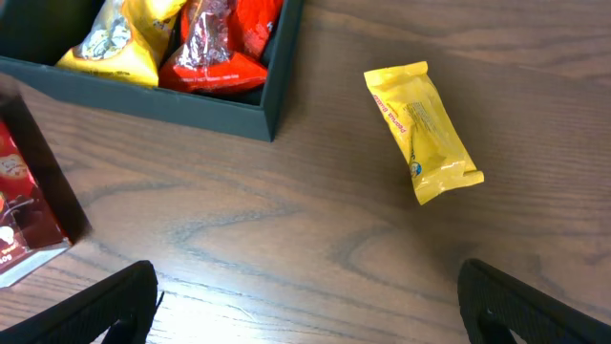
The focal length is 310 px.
Q1. how to center the jaws on the yellow packet at pixel (x=404, y=91)? left or right, up or down, how much
[millimetres] Digits only. Use signs: + is left and up.
A1. (-88, 22)

Q2. If the gripper were to line up with the brown Hello Panda box at pixel (x=34, y=240), would it shift left or right?
A2. left

Q3. Determine if the end effector, advanced 430 mm along its pointing direction, would still be short of the yellow packet at pixel (x=404, y=91). Return a boolean.
A3. false

Q4. Ignoring left-right and up-down, how far ahead of the fingers along the approach axis is the brown Hello Panda box at pixel (x=34, y=240)? [millimetres] Digits only.
A4. 113

